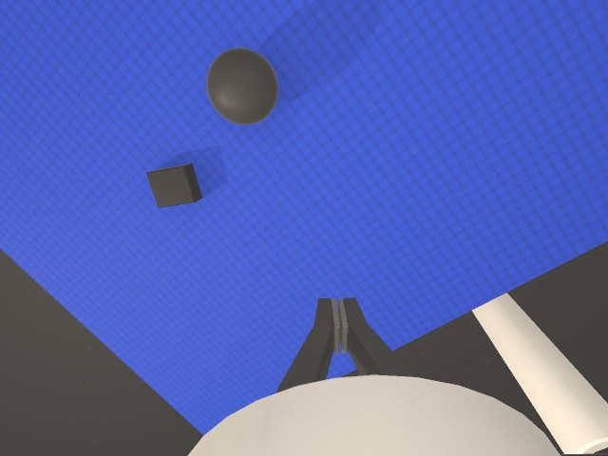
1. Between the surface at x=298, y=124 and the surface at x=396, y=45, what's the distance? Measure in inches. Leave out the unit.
4.7
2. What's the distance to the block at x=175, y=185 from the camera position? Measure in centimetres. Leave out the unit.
34.9
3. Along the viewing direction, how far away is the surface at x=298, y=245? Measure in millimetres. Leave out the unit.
379
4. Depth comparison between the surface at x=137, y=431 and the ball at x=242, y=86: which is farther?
surface at x=137, y=431
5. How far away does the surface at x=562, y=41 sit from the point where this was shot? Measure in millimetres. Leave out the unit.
278
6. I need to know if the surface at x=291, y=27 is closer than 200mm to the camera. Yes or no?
No.
